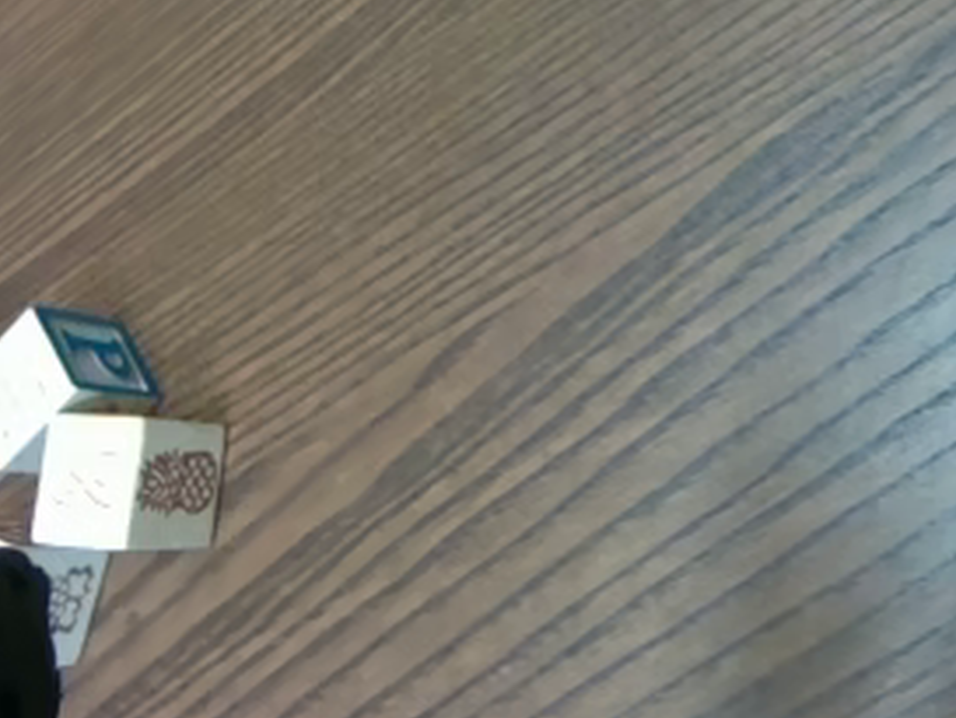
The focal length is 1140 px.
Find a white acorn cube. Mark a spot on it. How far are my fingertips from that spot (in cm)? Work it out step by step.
Where the fingertips would meet: pixel (642, 615), depth ≈ 9.5 cm
White acorn cube: pixel (138, 467), depth ≈ 26.2 cm
Ahead = object depth - fingertip depth = 26.2 - 9.5 = 16.7 cm
Right of the fingertips ≈ -11.7 cm
Down from the fingertips ≈ 2.8 cm
Straight-line distance = √(ahead² + right² + down²) = √(16.7² + (-11.7)² + 2.8²) = 20.6 cm
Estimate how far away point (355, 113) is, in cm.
30.3
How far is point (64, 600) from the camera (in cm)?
28.3
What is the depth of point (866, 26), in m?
0.254
